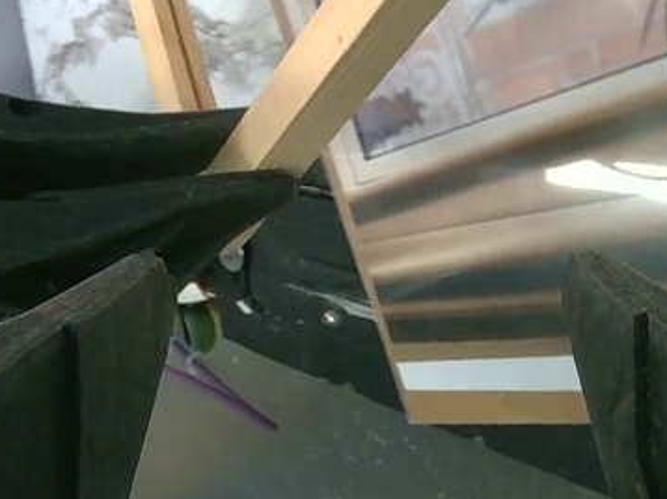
Compared with the spot at (287, 181), is the spot at (241, 477) closer to the camera? (yes/no)

no

Range to the spot at (354, 486) in cm? A rough figure will do. Digits only.

50

For the spot at (233, 162) and the spot at (356, 125), which is farther from the camera?

spot at (356, 125)

